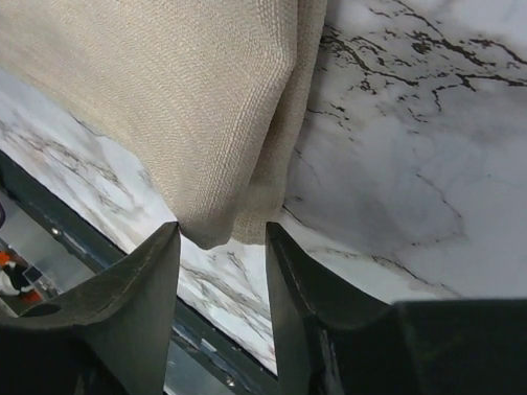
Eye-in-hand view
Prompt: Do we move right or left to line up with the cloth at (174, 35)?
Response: Left

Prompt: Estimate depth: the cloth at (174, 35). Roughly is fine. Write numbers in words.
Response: Five inches

